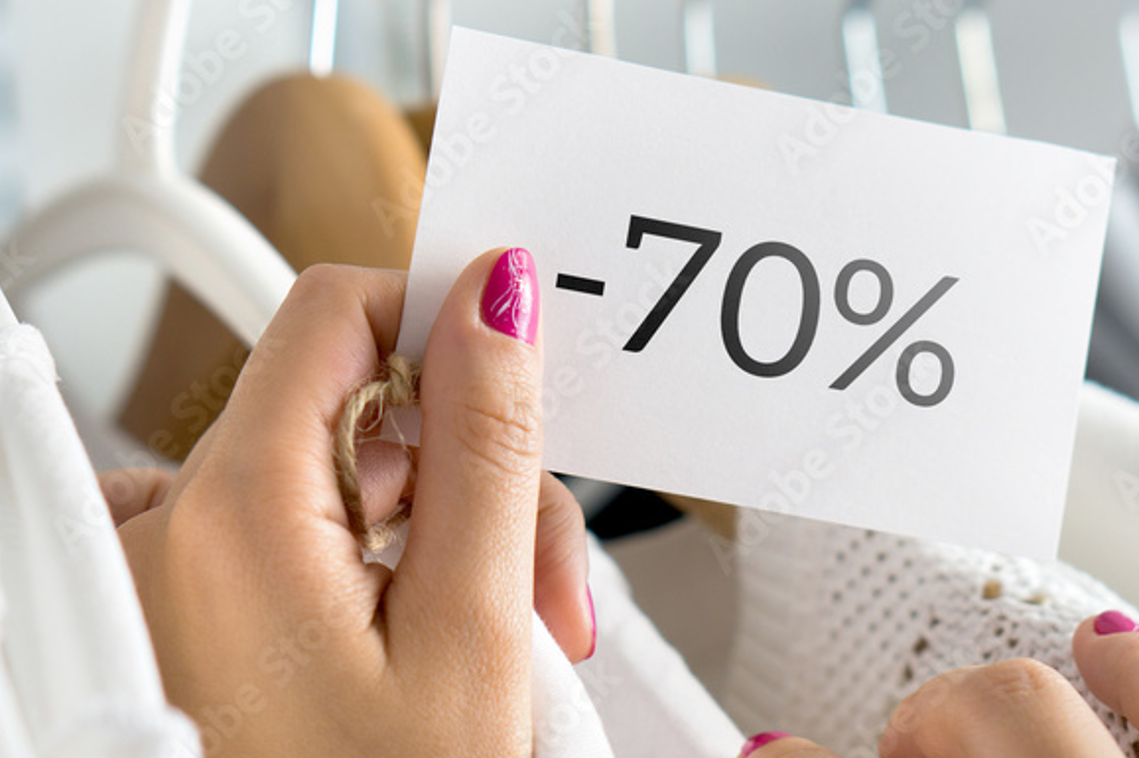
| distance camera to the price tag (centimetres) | 25.4 |
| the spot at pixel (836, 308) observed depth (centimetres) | 25.5 |
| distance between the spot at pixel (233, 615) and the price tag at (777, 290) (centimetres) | 9.5 |
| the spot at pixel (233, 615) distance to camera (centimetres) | 22.7 |
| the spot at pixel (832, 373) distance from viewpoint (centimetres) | 25.6 |
